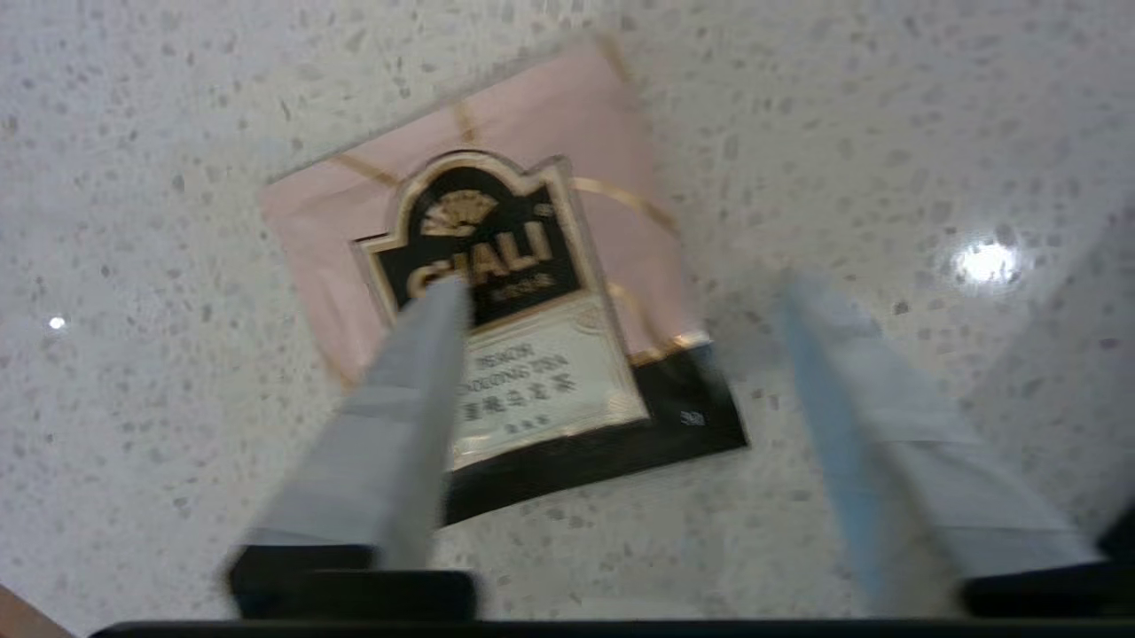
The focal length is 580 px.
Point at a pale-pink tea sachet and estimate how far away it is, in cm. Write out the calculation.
Position in the image: (532, 125)
Edges: (431, 109), (586, 483)
Size in pixels = sqrt((586 - 431)^2 + (483 - 109)^2) = 405 px
Actual size ≈ 8.7 cm
Distance from the camera = focal length * actual size / size in pixels = 580 * 8.7 / 405 = 12.5 cm
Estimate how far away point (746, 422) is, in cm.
12.8
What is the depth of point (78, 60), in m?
0.136
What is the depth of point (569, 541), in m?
0.136
